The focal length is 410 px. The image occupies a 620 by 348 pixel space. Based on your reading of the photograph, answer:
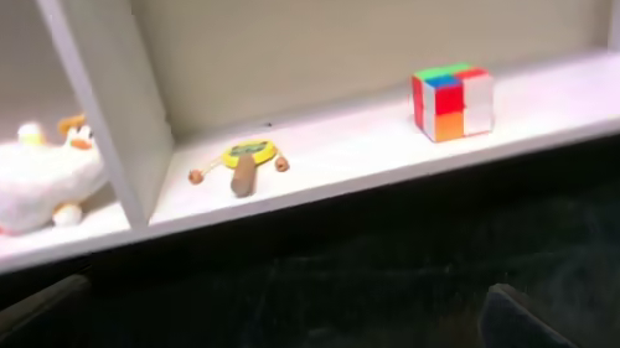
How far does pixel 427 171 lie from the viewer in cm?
33.3

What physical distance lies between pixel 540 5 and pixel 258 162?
15.24 inches

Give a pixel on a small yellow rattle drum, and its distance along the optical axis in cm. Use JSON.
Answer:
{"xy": [244, 165], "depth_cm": 35.4}

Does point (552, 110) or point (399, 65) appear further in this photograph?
point (399, 65)

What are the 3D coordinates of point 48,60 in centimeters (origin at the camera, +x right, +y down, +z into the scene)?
(-25.7, -11.2, 38.1)

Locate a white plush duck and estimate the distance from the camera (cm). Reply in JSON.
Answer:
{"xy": [30, 177], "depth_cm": 29.9}

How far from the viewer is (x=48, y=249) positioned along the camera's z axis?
29.9 centimetres

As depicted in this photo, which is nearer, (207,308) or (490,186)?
(207,308)

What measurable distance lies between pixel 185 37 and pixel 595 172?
0.447 meters

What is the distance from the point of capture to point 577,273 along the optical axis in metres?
0.321

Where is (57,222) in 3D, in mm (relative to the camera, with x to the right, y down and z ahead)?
(-203, 39, 315)

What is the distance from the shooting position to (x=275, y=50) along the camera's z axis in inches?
17.62

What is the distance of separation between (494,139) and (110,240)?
0.322 metres

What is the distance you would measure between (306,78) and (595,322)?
342mm

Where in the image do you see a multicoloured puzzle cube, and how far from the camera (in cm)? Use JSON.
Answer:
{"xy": [454, 102], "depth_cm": 34.2}

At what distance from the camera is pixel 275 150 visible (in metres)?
0.387

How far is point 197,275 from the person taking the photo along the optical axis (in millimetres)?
384

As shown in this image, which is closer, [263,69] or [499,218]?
[499,218]

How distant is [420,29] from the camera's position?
1.540 feet

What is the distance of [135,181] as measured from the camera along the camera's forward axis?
30.6cm
